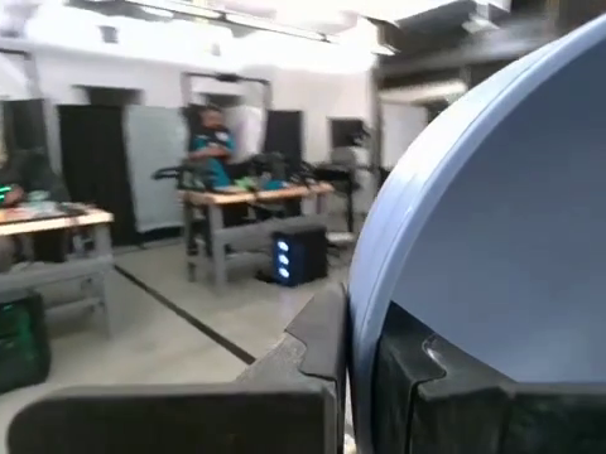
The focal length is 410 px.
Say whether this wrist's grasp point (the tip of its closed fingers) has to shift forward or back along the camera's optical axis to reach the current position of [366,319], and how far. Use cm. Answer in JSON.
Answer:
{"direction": "back", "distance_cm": 2.9}

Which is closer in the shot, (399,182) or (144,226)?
(399,182)

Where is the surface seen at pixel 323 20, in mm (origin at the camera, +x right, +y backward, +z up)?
(208, -4082, 2057)

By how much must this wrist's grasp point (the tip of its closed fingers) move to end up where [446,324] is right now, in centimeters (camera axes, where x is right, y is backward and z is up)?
(3.2, -1.6, -1.0)

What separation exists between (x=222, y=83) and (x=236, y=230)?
63.79 inches

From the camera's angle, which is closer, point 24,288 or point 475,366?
point 475,366

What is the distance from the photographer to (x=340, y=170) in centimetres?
385.0

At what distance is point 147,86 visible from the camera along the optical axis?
3.675 metres

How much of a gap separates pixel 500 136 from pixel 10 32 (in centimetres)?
406.5

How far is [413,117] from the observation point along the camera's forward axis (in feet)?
14.597

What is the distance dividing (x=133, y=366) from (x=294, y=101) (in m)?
3.138

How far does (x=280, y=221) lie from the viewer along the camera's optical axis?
3442 mm

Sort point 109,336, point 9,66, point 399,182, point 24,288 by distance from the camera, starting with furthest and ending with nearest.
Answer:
point 9,66 → point 109,336 → point 24,288 → point 399,182

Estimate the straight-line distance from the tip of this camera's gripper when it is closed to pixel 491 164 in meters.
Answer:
0.057

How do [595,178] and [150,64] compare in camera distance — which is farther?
[150,64]

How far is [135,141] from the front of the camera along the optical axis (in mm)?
3656

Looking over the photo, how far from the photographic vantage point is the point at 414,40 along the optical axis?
440.0cm

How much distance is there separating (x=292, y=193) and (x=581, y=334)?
3.119 m

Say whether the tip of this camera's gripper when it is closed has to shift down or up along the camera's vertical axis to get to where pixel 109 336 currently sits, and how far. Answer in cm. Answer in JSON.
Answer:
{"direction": "down", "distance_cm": 68.9}

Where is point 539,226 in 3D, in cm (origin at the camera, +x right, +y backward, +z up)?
(7.9, -13.3, 0.0)

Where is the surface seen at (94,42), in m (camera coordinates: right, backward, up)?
(-1.742, -3.432, 1.542)

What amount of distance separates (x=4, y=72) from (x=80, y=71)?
1.703ft

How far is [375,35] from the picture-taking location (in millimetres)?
4565

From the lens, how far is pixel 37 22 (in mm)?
3221

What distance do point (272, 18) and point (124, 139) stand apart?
1759 mm

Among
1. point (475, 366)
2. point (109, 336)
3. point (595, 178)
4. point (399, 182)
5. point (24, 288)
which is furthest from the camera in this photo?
point (109, 336)

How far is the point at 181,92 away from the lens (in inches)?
150.88
